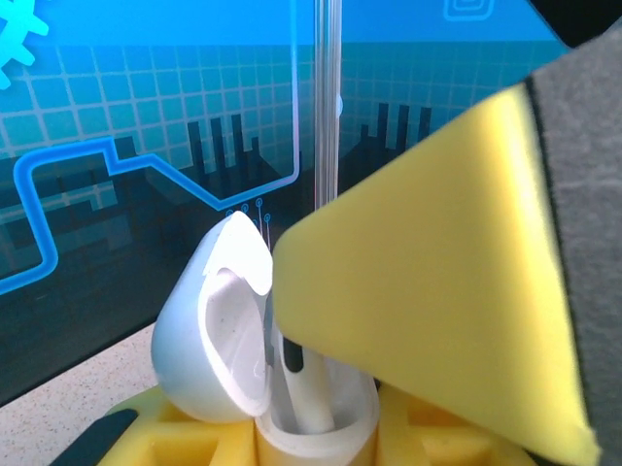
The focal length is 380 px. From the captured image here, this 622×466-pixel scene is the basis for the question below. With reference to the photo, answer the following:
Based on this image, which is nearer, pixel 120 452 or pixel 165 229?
pixel 120 452

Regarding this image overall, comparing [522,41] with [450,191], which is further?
[522,41]

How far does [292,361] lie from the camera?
6.2cm

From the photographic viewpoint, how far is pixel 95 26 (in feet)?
1.460

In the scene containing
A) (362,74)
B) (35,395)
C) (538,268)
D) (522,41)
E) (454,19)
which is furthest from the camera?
(362,74)

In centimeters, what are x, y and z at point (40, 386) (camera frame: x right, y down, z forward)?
(-35.5, 20.3, 49.1)

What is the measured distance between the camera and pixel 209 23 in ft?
1.824

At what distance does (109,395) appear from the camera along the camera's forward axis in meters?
0.478

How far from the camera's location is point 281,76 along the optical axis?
0.694m

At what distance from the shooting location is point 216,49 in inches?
22.70

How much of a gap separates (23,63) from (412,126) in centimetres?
58.2

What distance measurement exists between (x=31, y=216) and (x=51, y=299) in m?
0.113

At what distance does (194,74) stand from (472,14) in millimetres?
436

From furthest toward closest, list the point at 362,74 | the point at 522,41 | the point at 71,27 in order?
the point at 362,74
the point at 522,41
the point at 71,27

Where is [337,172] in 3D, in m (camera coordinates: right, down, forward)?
(0.059, -0.133, 0.841)

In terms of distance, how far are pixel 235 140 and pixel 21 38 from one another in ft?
1.026

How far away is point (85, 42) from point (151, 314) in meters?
0.393

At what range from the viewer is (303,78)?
0.739 m

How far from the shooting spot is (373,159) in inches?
30.76

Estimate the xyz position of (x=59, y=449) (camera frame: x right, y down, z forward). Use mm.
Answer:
(-278, 240, 414)

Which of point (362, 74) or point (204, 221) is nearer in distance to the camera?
point (204, 221)

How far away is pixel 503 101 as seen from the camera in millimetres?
34

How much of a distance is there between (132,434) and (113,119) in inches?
20.45
